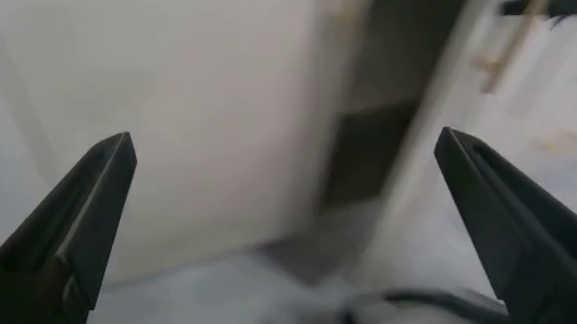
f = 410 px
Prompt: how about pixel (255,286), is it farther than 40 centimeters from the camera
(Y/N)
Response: Y

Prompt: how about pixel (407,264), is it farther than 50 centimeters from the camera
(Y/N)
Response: Y

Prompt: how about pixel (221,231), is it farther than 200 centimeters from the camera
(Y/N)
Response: N

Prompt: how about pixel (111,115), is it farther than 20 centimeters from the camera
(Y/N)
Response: Y

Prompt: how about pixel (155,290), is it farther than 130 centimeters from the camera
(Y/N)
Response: N

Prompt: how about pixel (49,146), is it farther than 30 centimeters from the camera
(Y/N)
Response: Y

